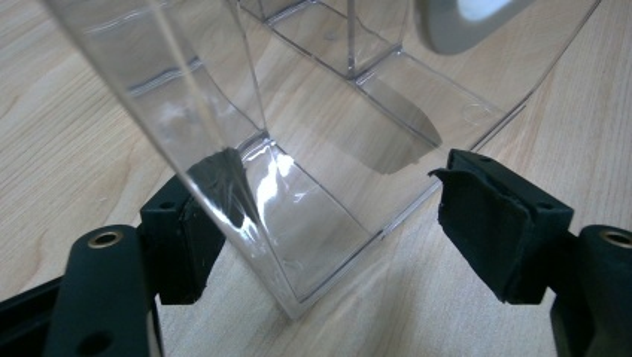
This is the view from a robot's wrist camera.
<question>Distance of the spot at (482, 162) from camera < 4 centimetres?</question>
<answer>no</answer>
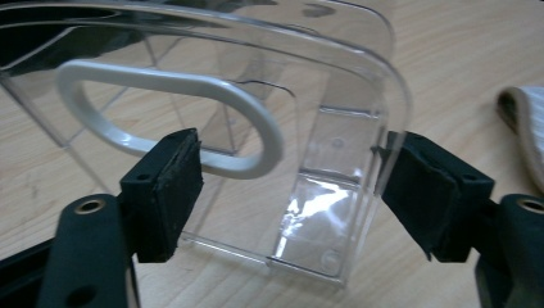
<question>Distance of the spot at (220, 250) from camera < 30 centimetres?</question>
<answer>yes</answer>
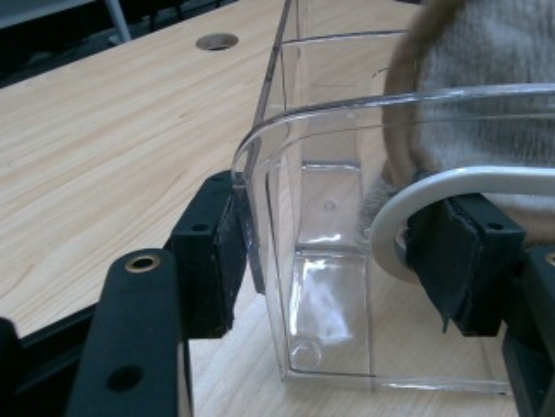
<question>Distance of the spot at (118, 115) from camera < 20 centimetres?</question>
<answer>no</answer>
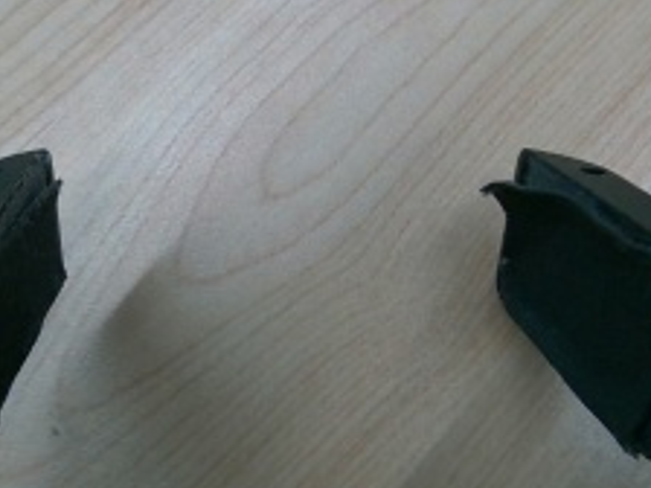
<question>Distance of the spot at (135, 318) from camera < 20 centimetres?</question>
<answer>yes</answer>
